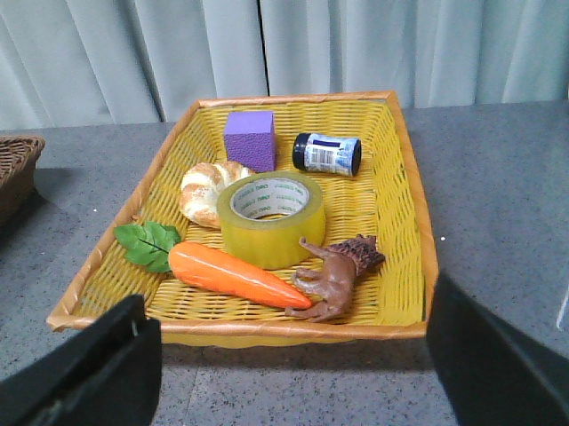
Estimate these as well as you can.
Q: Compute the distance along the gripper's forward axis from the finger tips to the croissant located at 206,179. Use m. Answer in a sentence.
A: Looking down the gripper's axis, the fingertips are behind the croissant located at 206,179 by 0.377 metres.
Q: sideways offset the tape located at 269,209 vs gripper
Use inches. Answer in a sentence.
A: The lateral move that lines the hand up with the tape located at 269,209 is 0.8 inches to the left.
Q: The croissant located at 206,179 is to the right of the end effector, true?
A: Nope.
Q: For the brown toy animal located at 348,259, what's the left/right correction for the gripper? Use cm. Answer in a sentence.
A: Laterally, the brown toy animal located at 348,259 lies away from the gripper tips by 5.6 centimetres to the right.
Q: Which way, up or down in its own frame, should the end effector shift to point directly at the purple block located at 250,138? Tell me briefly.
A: Move down.
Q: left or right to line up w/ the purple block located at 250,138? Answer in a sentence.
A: Relative to the gripper, the purple block located at 250,138 is on the left.
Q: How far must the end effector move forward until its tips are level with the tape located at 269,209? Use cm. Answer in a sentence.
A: In the gripper's forward direction, the gap from the tips to the tape located at 269,209 measures 37.1 centimetres.
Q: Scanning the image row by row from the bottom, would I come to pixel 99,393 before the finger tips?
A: Yep.
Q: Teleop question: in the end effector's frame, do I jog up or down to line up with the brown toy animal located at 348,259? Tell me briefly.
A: Shift down.
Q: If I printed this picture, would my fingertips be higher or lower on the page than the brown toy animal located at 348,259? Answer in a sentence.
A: The fingertips are lower in the picture.
